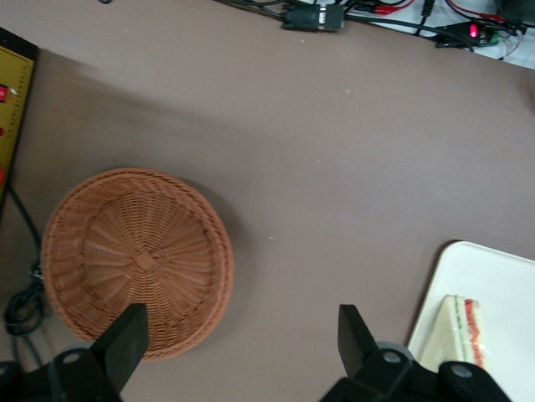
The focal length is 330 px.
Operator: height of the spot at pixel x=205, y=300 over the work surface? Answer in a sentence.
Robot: Its height is 16 millimetres.
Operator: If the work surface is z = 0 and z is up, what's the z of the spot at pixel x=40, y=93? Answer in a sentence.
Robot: It's 0 millimetres up.
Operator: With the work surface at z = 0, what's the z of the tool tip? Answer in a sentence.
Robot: I'd estimate 354 millimetres.
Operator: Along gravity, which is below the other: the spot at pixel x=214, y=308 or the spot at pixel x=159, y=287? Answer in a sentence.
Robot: The spot at pixel x=159, y=287 is lower.
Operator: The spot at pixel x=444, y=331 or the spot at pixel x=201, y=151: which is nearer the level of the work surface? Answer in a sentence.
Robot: It's the spot at pixel x=201, y=151.
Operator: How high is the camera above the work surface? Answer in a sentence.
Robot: It's 511 millimetres up.
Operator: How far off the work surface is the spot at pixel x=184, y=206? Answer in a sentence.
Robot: Its height is 19 millimetres.
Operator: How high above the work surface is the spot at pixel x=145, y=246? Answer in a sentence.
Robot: Its height is 16 millimetres.
